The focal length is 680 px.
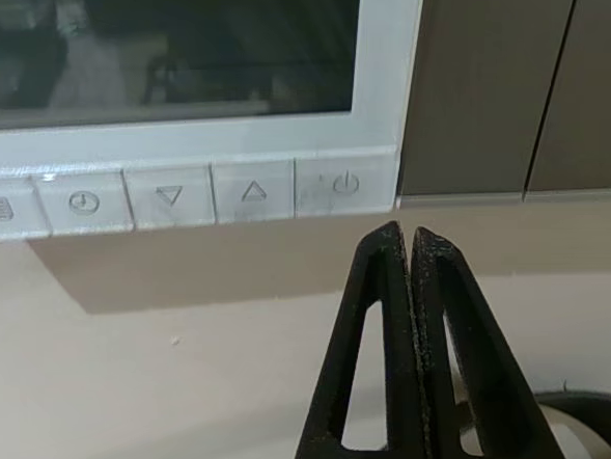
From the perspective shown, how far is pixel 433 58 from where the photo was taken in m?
0.126

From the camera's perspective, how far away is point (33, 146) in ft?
0.413

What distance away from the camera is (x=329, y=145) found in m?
0.133

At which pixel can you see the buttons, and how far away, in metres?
(170, 194), 0.136 metres

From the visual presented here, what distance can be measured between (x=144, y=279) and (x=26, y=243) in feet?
0.096

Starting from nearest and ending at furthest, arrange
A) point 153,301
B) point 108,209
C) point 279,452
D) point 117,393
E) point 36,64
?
point 36,64 < point 108,209 < point 153,301 < point 117,393 < point 279,452

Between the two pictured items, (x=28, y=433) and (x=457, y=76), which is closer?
(x=457, y=76)

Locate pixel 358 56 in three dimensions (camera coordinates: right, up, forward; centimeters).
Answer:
(1.0, 3.0, 12.1)

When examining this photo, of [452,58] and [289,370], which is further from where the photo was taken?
[289,370]

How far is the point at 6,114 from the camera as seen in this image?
0.397 feet

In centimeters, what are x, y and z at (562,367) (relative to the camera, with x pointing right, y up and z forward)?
(9.2, -4.9, 23.1)

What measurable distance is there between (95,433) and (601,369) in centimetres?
17.7

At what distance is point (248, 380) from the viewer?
21.2 centimetres

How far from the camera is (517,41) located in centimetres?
12.4

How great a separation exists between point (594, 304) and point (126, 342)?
0.144m

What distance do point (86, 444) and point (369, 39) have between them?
0.561 ft

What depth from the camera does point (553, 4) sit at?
12.1cm

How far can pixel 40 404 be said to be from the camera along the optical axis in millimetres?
206

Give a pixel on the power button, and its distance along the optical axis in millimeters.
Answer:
[345, 186], 139 millimeters
